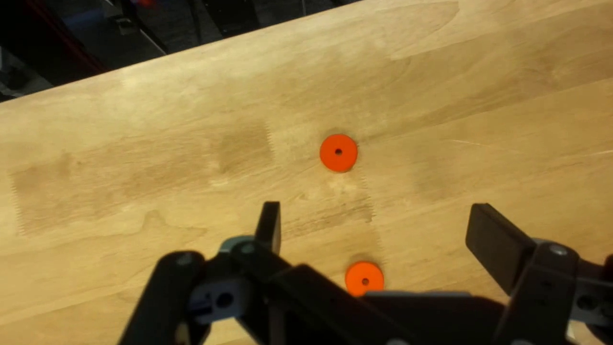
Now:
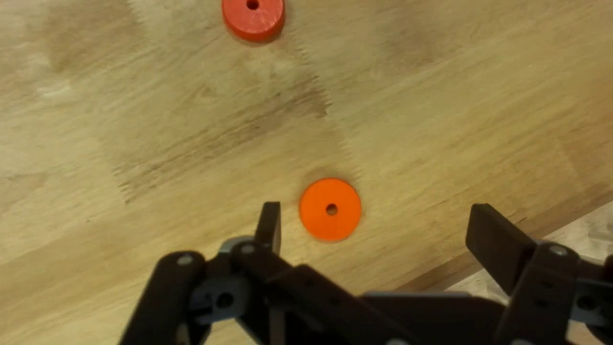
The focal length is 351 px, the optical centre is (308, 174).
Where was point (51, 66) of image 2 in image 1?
[219, 169]
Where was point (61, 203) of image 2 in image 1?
[211, 247]
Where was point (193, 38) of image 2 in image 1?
[300, 163]
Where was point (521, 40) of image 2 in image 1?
[507, 193]
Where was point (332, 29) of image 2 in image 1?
[383, 169]
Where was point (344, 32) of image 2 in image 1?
[391, 172]
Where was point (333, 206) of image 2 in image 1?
[366, 279]
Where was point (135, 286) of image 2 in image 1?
hidden
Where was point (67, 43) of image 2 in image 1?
[230, 157]
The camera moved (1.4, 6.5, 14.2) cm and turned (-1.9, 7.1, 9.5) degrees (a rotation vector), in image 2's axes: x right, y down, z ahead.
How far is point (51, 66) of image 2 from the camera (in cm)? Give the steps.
Match in image 1: (219, 169)
Lens distortion: small
With the camera's turn undone = (219, 169) rotated by (1.9, -7.1, -9.5) degrees = (171, 176)
Parallax in x = 171 − 51 = 120 px
Pixels from centre = 171 − 308 = -137 px
Depth = (focal length × move right − pixels from centre × move ahead) / parallax = (351 × 1.4 − (-137) × 14.2) / 120 = (491.4 − (-1945.4)) / 120 = 2436.8 / 120 = 20.3 cm
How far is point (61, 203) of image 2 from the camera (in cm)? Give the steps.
Match in image 1: (211, 247)
Lens distortion: small
With the camera's turn undone = (211, 247) rotated by (1.9, -7.1, -9.5) degrees = (177, 257)
Parallax in x = 177 − 61 = 116 px
Pixels from centre = 177 − 308 = -131 px
Depth = (focal length × move right − pixels from centre × move ahead) / parallax = (351 × 1.4 − (-131) × 14.2) / 116 = (491.4 − (-1860.2)) / 116 = 2351.6 / 116 = 20.3 cm
